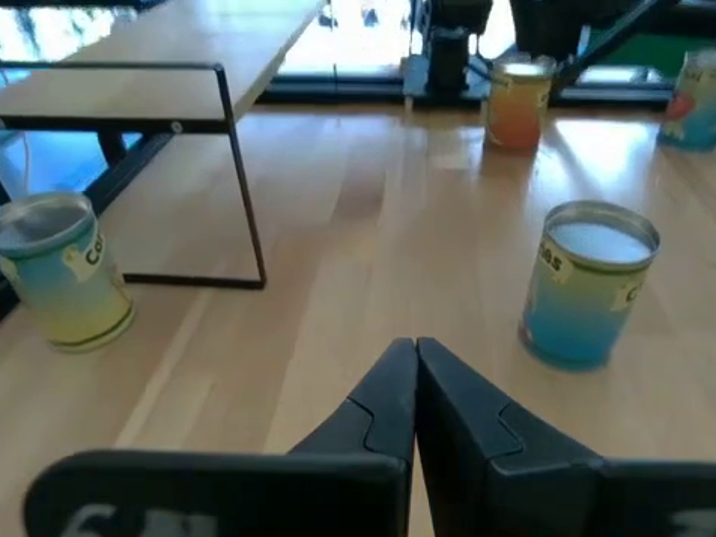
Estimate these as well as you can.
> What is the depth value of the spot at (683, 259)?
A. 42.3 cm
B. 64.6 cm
A. 42.3 cm
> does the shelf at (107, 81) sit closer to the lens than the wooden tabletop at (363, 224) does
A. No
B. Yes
B. Yes
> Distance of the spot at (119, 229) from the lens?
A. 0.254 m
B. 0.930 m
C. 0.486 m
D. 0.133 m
C. 0.486 m
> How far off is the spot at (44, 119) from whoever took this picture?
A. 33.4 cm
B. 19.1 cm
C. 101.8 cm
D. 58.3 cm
A. 33.4 cm
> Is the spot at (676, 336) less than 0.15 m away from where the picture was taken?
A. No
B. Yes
A. No
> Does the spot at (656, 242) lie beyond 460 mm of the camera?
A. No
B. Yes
A. No
